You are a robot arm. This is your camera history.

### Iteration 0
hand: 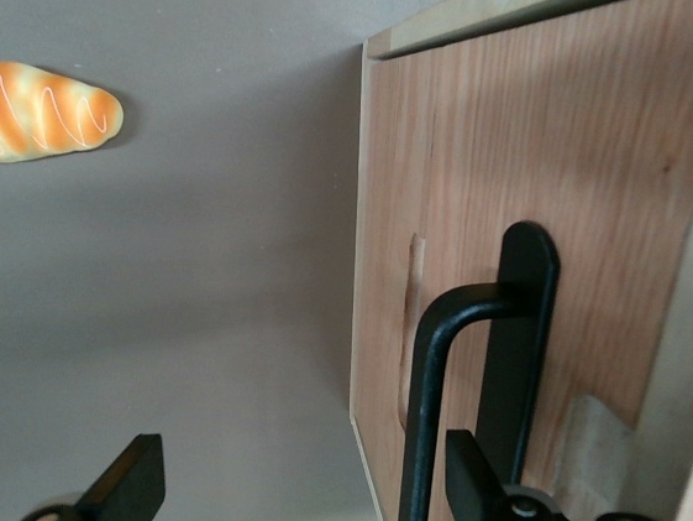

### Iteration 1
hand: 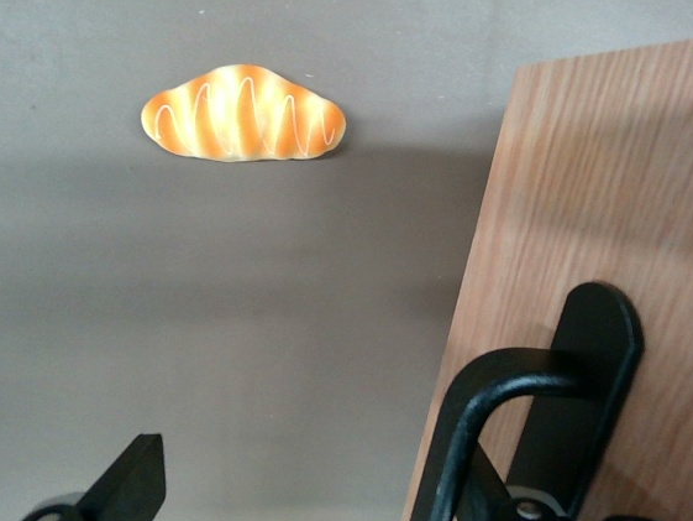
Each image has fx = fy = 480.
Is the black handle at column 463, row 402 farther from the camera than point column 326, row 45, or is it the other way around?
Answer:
point column 326, row 45
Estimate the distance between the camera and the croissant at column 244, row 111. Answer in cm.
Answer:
30.7
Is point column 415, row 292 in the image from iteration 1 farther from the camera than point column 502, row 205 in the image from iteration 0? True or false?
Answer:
true
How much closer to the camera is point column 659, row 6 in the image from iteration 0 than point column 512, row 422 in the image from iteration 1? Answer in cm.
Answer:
6.8
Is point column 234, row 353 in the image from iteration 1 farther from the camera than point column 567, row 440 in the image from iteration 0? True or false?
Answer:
true
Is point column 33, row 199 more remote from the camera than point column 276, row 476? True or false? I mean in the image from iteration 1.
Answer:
false
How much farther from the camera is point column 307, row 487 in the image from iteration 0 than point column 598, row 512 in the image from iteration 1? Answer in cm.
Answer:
36.4
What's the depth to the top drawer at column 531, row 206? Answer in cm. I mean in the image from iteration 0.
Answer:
15.1
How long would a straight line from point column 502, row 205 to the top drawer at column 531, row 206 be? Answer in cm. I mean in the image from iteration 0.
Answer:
1.9
